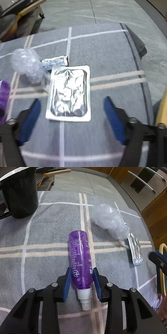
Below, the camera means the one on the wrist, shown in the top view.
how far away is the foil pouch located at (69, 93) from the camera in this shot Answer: 166 millimeters
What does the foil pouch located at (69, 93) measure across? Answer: 68 millimeters
